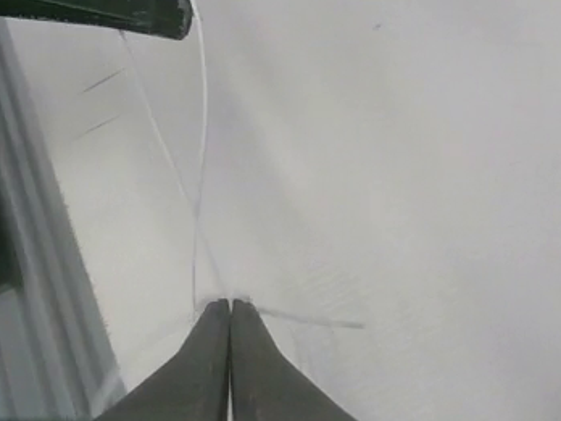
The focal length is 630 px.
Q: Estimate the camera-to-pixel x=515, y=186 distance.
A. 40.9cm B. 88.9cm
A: A. 40.9cm
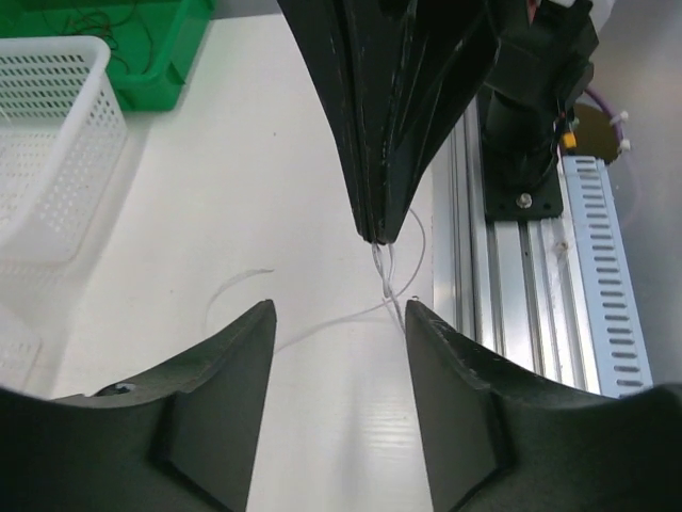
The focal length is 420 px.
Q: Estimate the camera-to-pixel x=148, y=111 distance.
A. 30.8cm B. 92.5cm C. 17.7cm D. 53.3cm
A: D. 53.3cm
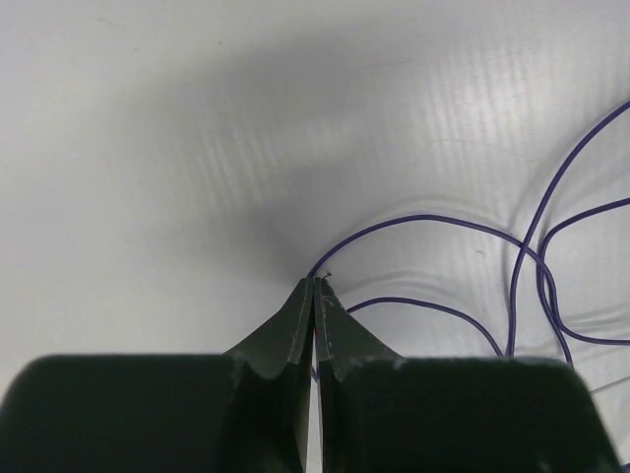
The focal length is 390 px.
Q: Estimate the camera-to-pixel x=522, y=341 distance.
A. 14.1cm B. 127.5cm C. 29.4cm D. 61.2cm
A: A. 14.1cm
